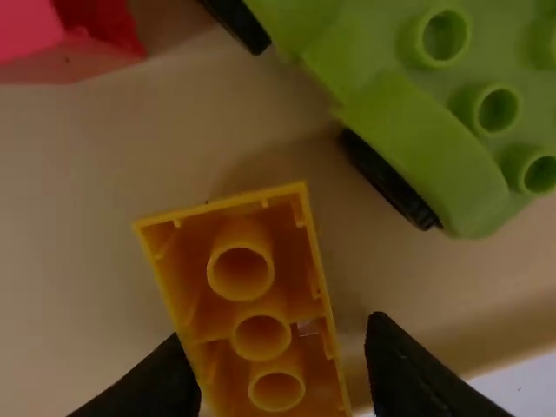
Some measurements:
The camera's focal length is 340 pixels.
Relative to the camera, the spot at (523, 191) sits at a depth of 64 mm.
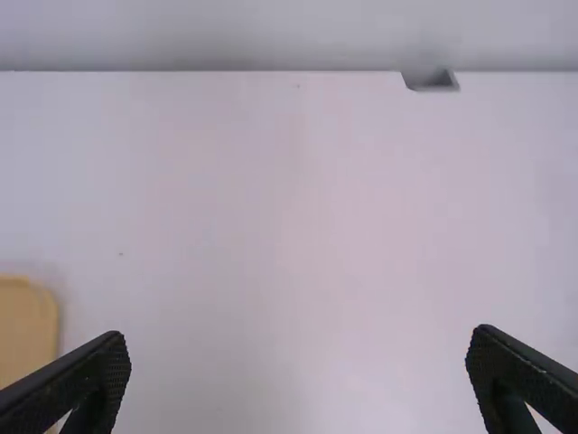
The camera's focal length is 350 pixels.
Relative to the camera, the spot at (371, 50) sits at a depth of 386 mm.
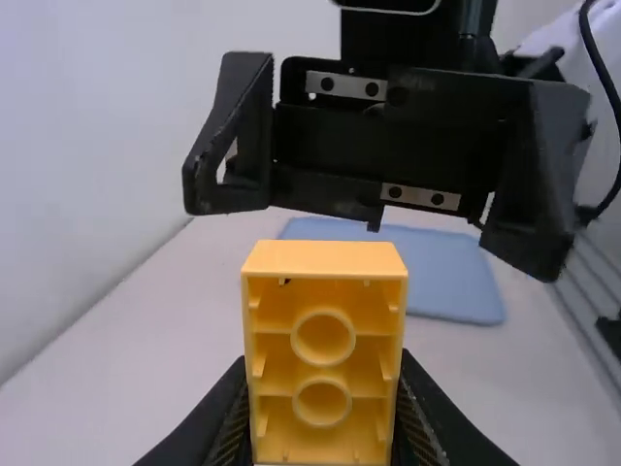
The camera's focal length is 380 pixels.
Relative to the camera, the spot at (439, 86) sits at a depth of 145 mm.
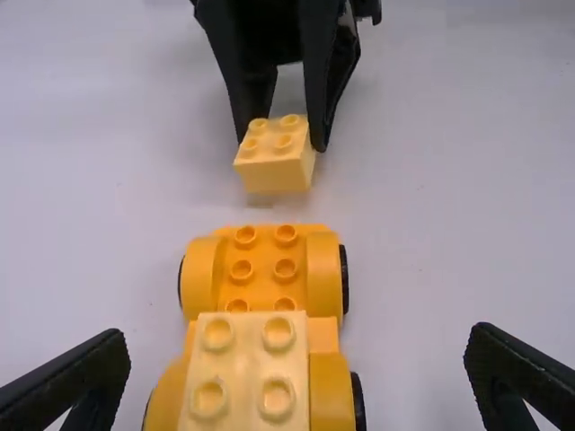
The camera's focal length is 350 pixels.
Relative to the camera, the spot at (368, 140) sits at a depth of 212 mm.
